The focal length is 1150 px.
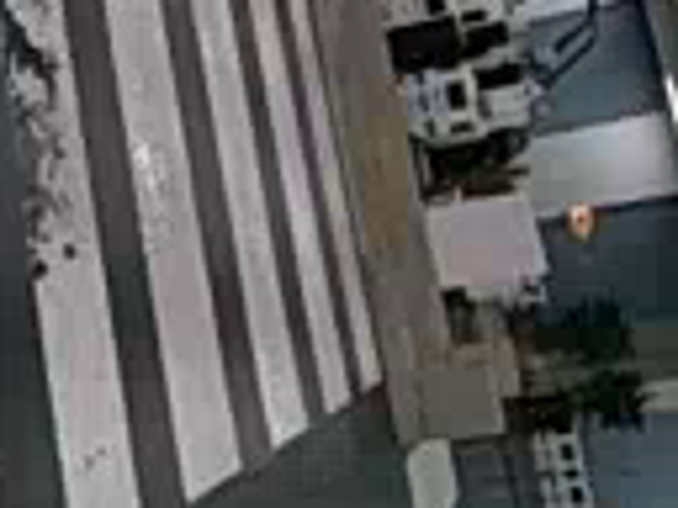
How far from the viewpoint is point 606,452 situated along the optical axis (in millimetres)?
15034

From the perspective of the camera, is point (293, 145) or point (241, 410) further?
point (293, 145)

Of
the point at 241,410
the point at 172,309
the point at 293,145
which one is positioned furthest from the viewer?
the point at 293,145

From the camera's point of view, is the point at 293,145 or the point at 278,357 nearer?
the point at 278,357

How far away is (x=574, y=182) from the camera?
50.291ft

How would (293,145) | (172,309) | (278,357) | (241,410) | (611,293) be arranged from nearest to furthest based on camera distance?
(172,309) < (241,410) < (278,357) < (293,145) < (611,293)

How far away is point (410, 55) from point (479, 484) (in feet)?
11.522

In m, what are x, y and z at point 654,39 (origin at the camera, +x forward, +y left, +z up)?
(15.126, -3.758, 2.673)

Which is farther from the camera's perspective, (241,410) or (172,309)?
(241,410)

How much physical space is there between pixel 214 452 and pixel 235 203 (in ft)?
3.488

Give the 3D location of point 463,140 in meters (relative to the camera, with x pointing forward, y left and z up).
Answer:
(9.797, -0.965, 0.941)

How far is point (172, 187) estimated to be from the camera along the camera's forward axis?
3493mm

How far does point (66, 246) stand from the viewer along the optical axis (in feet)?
8.691

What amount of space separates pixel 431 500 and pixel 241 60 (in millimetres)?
3589

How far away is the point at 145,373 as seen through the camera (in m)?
3.012

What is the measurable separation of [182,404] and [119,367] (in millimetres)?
439

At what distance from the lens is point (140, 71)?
11.186 feet

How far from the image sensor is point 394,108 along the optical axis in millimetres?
8286

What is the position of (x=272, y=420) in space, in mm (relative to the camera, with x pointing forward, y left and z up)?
(4156, 246, -577)

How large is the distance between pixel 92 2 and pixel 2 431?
137.6 cm

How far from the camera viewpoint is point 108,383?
275.7 centimetres

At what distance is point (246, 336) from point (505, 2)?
6852 mm

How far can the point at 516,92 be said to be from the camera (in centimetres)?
999.9
